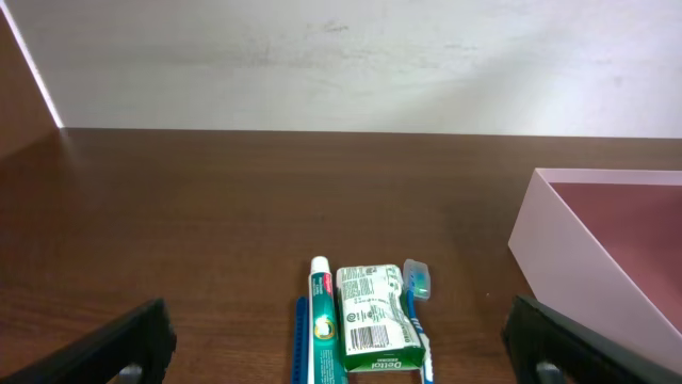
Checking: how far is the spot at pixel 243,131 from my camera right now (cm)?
62.3
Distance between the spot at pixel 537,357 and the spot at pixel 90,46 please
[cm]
71.8
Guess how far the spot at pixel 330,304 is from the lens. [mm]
276
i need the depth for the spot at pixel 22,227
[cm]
39.0
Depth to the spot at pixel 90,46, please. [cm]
55.9
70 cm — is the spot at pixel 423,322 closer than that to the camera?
Yes
